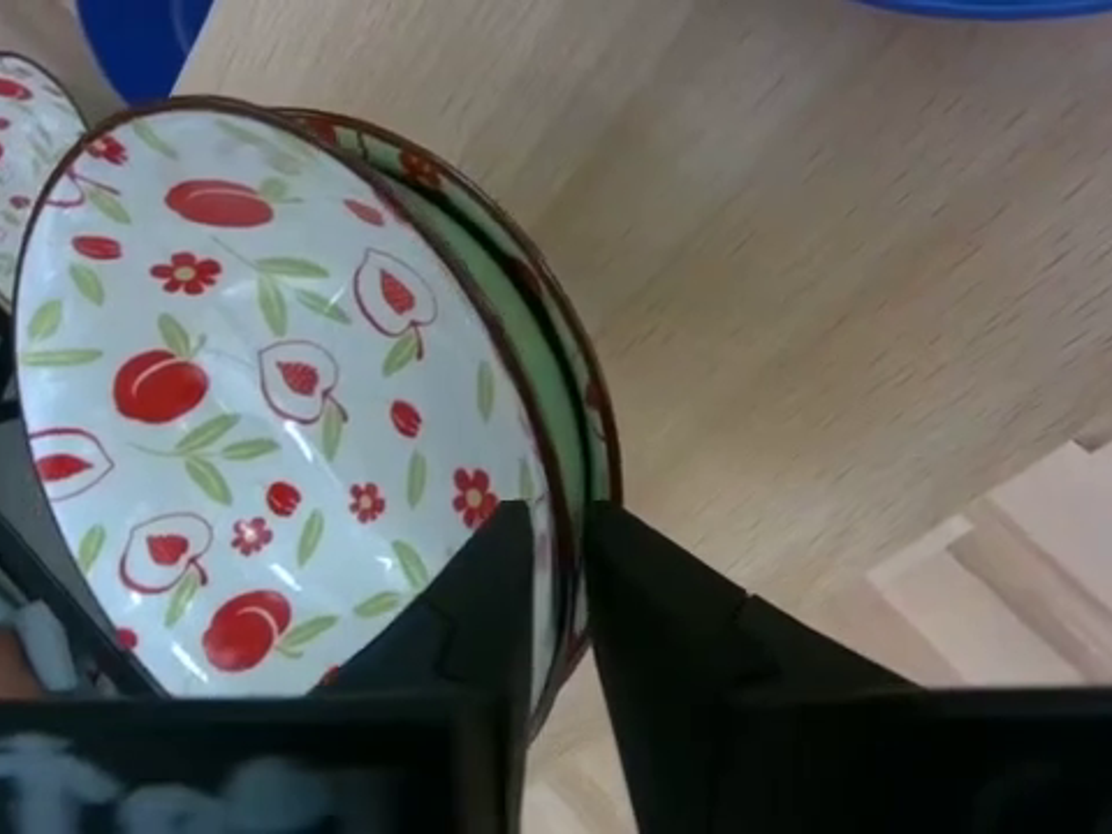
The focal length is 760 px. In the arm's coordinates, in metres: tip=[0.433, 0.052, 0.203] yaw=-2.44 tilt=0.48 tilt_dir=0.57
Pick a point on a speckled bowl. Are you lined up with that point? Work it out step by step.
Speckled bowl: at (265, 397)
Where the gripper would land: (696, 420)
Offset right in the image ≈ -0.077 m
Offset up in the image ≈ 0.008 m
Image right, in the arm's axes = (cos(yaw), sin(yaw)) = (cos(-2.44), sin(-2.44)) = (-0.764, -0.645)
Image up, in the arm's axes = (-sin(yaw), cos(yaw)) = (0.645, -0.764)
Move = offset right * image right + offset up * image up = -0.077 * (-0.764, -0.645) + 0.008 * (0.645, -0.764) = (0.064, 0.044) m
Target = tip + move = (0.433, 0.052) + (0.064, 0.044) = (0.497, 0.096) m
Length of the move = sqrt(0.064^2 + 0.044^2) = 0.078 m
Lined up (within 0.02 m)? 0.078 >= 0.02, so no
